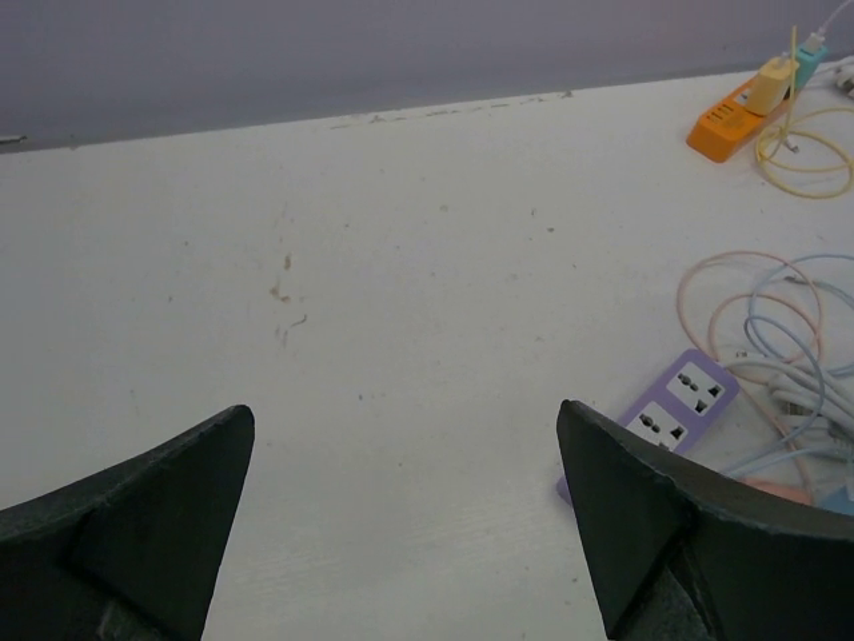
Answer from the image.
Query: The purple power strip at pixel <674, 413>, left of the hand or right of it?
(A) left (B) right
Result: B
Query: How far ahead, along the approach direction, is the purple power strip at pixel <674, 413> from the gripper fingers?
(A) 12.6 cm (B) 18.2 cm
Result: A
